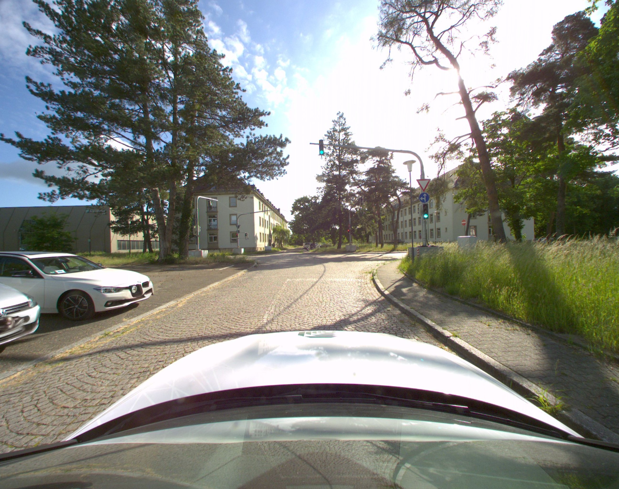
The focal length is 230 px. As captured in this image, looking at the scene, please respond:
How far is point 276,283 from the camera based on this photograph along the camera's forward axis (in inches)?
355

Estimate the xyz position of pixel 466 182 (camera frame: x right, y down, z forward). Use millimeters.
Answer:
(9630, -3801, 14635)

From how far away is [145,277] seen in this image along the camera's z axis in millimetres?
6356

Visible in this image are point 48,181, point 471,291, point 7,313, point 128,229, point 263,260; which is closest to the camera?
point 7,313

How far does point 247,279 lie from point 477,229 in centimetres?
5135

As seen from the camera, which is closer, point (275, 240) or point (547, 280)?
point (547, 280)

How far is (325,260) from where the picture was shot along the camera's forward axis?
66.6ft

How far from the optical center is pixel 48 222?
33.1 m

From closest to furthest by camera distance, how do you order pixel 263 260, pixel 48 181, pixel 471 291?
1. pixel 471 291
2. pixel 48 181
3. pixel 263 260

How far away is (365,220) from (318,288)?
3075cm

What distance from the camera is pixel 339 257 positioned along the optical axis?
2382 centimetres

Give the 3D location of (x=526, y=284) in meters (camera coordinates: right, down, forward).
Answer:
(4.05, 0.77, 4.42)

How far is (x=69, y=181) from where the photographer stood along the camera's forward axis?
11.7 m

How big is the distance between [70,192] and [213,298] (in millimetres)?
11689

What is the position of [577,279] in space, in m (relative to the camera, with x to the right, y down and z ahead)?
(4.12, 0.56, 3.61)

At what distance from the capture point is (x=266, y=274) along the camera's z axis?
12.1m

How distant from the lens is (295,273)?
12.0 meters

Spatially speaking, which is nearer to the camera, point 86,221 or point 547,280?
point 547,280

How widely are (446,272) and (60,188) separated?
2137 centimetres

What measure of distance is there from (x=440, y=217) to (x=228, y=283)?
173ft

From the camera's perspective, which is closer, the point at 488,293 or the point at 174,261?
the point at 488,293

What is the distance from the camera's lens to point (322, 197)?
138 ft

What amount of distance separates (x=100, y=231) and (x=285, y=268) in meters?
51.3
